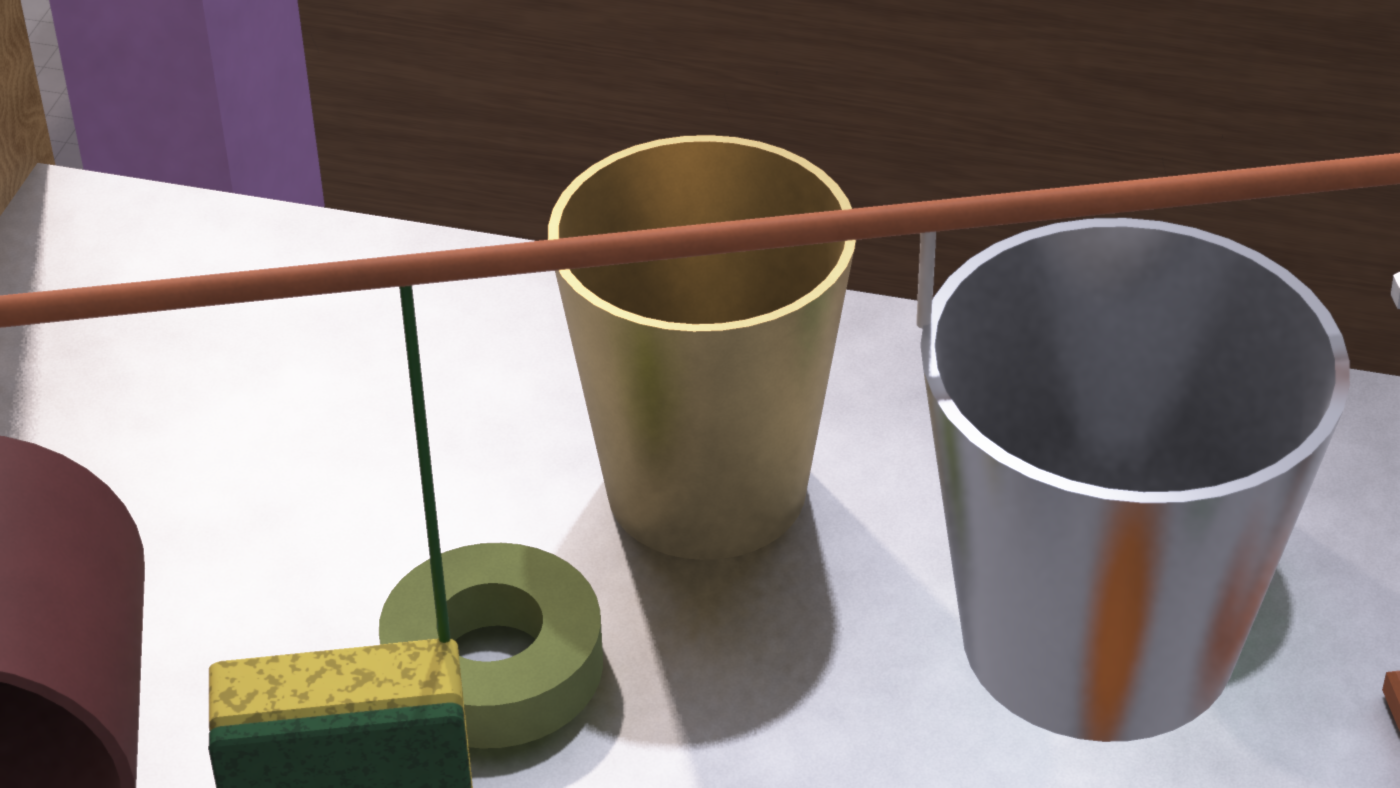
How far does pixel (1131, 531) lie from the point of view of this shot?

About 58.2 cm.

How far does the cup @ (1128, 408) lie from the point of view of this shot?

About 66.5 cm.

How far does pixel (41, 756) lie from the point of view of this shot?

About 67.7 cm.

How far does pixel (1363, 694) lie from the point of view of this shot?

About 85.2 cm.

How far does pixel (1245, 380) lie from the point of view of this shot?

About 64.3 cm.

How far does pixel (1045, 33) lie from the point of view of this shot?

About 124.9 cm.

